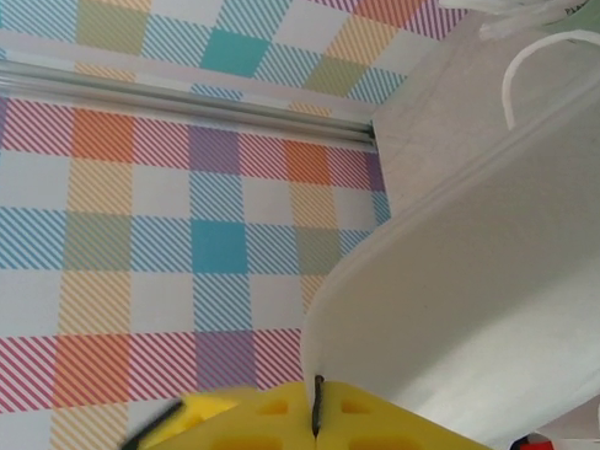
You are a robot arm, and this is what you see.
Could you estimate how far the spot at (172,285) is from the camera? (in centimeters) Approx. 69.3 cm.
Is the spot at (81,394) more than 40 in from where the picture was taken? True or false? False.
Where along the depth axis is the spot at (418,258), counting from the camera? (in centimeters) Approx. 8.6 cm.
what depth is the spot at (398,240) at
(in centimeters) Approx. 8.4 cm.
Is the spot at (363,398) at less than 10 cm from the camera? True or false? True.
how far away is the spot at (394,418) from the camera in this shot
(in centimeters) Approx. 7.4 cm.
